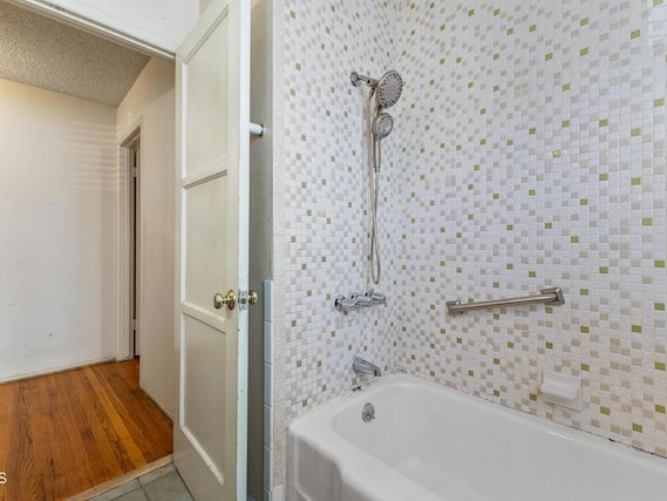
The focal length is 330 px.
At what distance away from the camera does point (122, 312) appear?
316 cm

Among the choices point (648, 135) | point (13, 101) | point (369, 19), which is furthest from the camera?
point (13, 101)

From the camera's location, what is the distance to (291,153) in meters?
1.29

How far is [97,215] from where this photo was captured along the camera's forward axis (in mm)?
3117

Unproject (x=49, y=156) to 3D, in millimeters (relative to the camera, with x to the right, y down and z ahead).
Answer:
(-2476, -818, 2887)

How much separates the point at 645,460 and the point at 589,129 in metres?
1.08

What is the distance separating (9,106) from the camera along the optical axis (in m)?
2.73

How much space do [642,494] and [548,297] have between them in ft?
2.05

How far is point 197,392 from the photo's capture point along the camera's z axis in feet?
4.61

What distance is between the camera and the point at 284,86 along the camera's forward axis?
1265mm

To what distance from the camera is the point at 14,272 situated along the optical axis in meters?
2.75

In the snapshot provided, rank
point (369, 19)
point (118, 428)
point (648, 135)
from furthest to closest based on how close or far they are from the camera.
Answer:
1. point (118, 428)
2. point (369, 19)
3. point (648, 135)

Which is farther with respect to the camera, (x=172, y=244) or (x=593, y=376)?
(x=172, y=244)

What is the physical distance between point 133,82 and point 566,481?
3.71m

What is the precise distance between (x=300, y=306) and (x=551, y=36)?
1388 mm

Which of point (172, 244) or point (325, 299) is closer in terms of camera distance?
point (325, 299)

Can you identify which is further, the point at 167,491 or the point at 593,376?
the point at 167,491

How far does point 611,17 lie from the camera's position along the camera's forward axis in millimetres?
1121

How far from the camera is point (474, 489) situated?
4.34 ft

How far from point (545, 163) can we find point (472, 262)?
466mm

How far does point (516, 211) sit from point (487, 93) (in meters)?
0.52

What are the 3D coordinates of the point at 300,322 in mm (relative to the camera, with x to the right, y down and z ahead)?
(-131, 284, 1320)

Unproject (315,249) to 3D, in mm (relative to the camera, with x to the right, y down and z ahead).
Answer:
(-72, -4, 1365)
